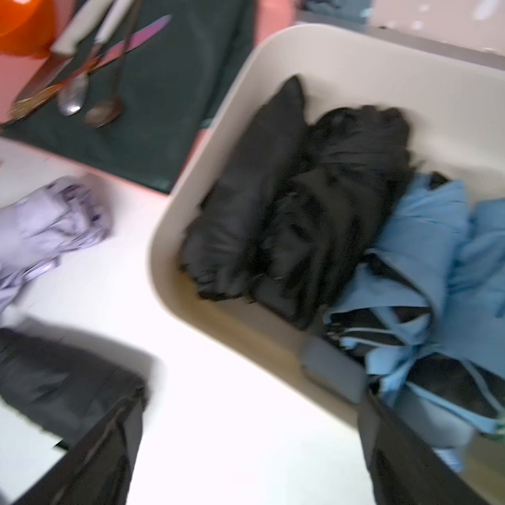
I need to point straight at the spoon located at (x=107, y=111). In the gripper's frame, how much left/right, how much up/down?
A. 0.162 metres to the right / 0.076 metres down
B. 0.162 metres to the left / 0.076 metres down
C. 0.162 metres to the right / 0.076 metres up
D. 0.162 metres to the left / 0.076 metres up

D

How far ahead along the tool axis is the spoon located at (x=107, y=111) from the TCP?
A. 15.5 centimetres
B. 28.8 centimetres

B

